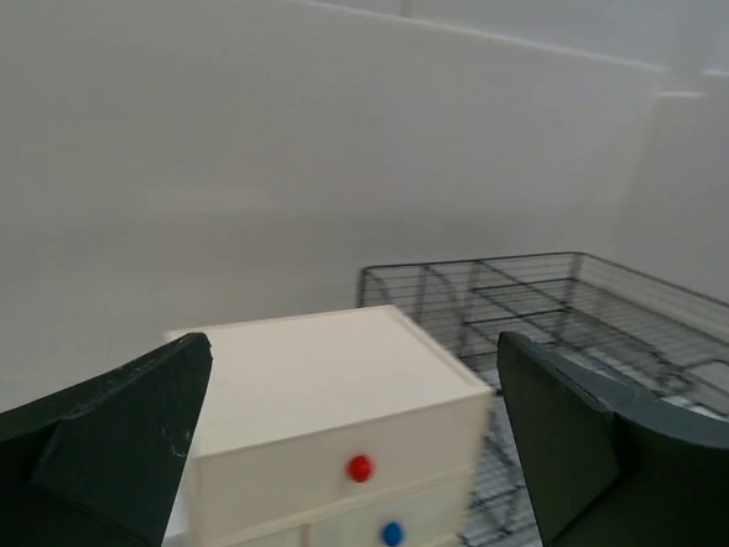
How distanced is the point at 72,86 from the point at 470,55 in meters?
0.492

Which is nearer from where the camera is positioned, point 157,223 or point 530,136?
point 157,223

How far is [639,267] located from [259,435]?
2.832ft

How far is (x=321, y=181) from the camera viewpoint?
645 mm

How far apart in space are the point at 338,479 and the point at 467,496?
141mm

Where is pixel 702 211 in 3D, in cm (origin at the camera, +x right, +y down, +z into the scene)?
(57.6, -10.6, 81.6)

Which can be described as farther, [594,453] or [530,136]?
[530,136]

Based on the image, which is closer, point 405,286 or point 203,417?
point 203,417

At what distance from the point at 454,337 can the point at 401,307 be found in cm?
12.9

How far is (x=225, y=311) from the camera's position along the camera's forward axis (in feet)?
2.126

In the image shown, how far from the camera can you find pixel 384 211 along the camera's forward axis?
70.0 cm

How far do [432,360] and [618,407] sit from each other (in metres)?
0.347

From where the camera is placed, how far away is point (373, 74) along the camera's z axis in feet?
2.055

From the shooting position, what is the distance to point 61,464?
3.11 inches

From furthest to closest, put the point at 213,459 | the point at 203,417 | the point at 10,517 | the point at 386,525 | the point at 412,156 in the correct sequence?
the point at 412,156 > the point at 386,525 > the point at 203,417 > the point at 213,459 > the point at 10,517

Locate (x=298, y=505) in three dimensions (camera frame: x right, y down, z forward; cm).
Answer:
(-4.7, 16.5, 33.8)

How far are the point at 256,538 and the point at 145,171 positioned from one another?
411 millimetres

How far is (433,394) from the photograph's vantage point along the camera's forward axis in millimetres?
376

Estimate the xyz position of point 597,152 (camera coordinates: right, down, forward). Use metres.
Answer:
(0.405, -0.209, 0.840)

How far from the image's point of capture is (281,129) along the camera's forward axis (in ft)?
1.970

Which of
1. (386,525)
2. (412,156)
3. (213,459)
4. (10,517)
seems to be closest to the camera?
(10,517)

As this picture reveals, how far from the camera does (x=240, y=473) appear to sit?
30.5 cm

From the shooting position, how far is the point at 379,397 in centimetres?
36.5
